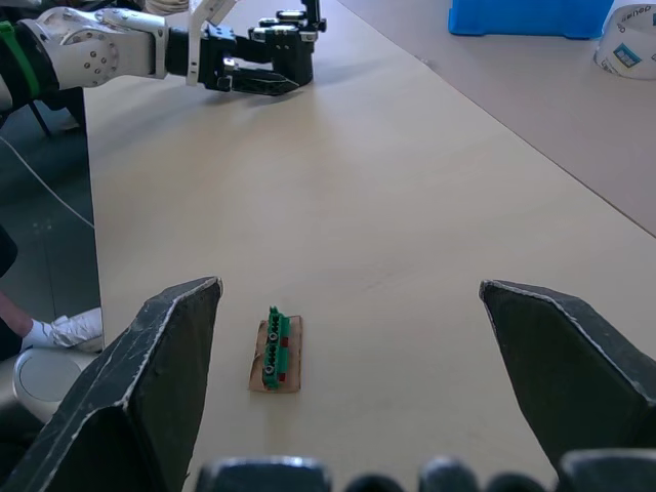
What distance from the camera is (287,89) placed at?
447mm

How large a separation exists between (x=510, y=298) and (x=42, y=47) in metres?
0.434

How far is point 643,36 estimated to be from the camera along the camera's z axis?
1.324ft

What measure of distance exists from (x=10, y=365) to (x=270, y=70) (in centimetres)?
42.0

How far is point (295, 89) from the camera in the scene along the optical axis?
456 mm

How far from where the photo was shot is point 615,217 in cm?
29.4

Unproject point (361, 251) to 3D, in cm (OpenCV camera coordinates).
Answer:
(2.4, 0.5, 29.1)

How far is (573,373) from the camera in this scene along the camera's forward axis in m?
0.070

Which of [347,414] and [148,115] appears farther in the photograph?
[148,115]

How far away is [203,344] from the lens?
0.089 m

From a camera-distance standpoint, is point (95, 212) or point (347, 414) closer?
point (347, 414)

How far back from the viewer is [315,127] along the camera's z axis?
406 mm

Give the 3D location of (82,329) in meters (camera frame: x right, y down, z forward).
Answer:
(-0.653, 0.223, 1.038)

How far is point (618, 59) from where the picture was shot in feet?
1.375

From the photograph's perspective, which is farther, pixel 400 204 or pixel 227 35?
pixel 227 35

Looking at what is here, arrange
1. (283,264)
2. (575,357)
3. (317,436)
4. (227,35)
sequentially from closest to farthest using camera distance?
1. (575,357)
2. (317,436)
3. (283,264)
4. (227,35)

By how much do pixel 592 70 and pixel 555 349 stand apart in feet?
1.650

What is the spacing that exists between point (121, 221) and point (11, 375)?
0.219 metres

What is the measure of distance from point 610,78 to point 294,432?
1.600ft

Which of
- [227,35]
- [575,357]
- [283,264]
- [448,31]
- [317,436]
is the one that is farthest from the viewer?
[448,31]

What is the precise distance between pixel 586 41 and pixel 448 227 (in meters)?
0.394

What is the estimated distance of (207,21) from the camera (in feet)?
1.322

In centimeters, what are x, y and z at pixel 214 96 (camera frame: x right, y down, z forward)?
(-13.4, -17.5, 46.4)
